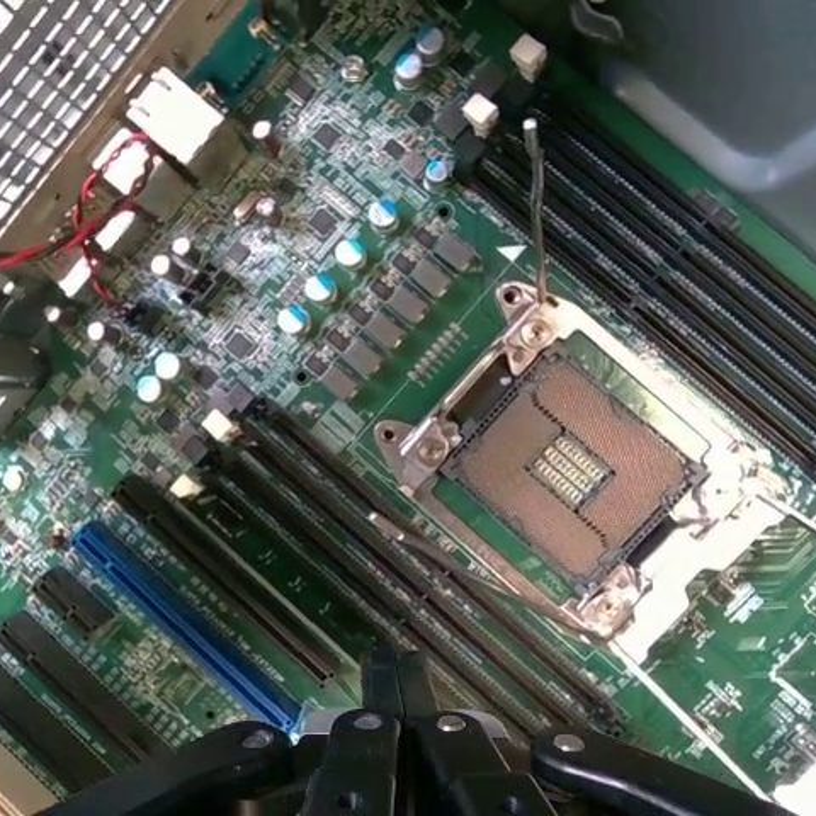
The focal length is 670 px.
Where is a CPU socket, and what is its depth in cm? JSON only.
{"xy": [570, 461], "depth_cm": 20.2}
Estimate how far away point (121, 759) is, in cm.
21.9
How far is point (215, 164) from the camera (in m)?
0.199
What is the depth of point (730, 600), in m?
0.199
